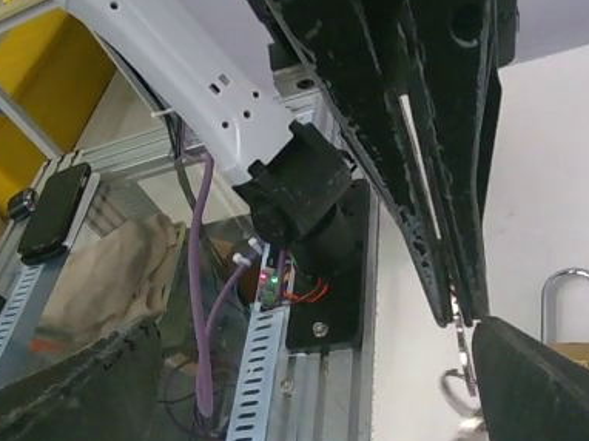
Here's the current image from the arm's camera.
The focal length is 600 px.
Compute the norm of the vector from point column 252, row 210 to point column 241, row 159. In mm, please.
51 mm.
Determine whether point column 96, row 82 is positioned at a distance of less than 4000 mm from the camera.
Yes.
For this image, determine the depth of point column 494, row 232. In mm, please.
517 mm.
Now determine: point column 6, row 10 or point column 252, row 210, which is farther from the camera?
Point column 6, row 10.
Let me know whether point column 475, row 67 is farther from the camera than 180 mm.
No.
Along the viewing direction, how far away is point column 241, row 159 in mm?
456 mm.
Please compute the straight-line distance between point column 6, row 10 and point column 96, row 82. In mm, please.
1024 mm.
So how far is point column 475, row 67 from point column 494, row 232 in mm?
407 mm.
